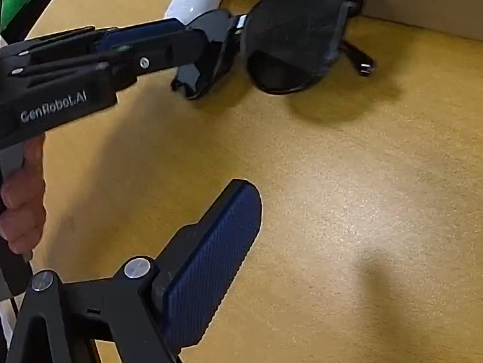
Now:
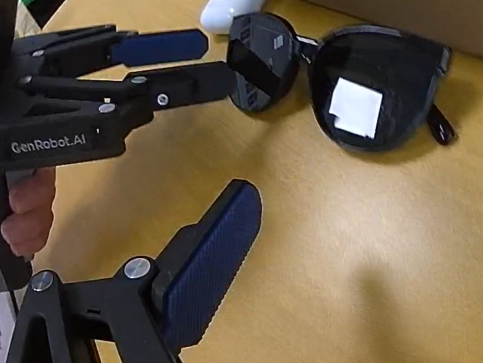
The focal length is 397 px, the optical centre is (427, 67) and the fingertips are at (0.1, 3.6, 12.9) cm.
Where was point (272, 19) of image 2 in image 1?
[228, 13]
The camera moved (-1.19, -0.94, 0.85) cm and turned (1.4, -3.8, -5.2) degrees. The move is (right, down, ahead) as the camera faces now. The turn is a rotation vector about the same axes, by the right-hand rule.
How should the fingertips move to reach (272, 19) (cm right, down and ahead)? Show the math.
In image 1: (228, 13)
Lens distortion: too large to triangulate
Estimated depth ≈ 18.5 cm
Right of the camera ≈ -7.7 cm
Down from the camera ≈ -2.4 cm
Offset = (right, down, depth) - fingertips = (-7.7, -2.4, 18.5) - (0.1, 3.6, 12.9) = (-7.8, -6.0, 5.6) cm
Would closing now pinch that exact spot? no
